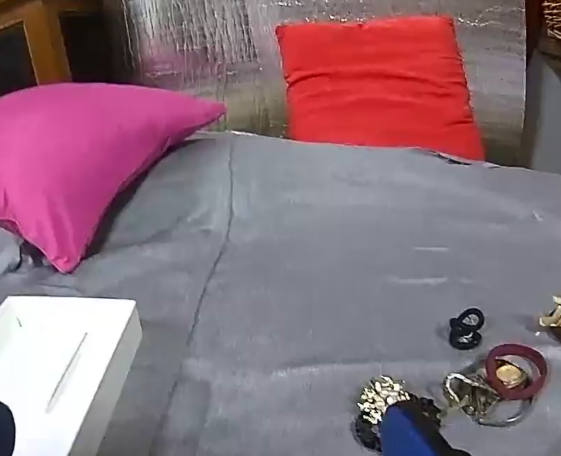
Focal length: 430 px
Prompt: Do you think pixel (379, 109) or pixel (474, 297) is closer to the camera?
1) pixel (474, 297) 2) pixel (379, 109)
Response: 1

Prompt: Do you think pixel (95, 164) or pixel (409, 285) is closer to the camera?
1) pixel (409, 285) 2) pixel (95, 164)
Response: 1

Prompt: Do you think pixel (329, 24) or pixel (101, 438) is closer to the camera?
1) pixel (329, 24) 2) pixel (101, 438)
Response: 2

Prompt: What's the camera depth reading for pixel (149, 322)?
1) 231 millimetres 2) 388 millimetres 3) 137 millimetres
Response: 2

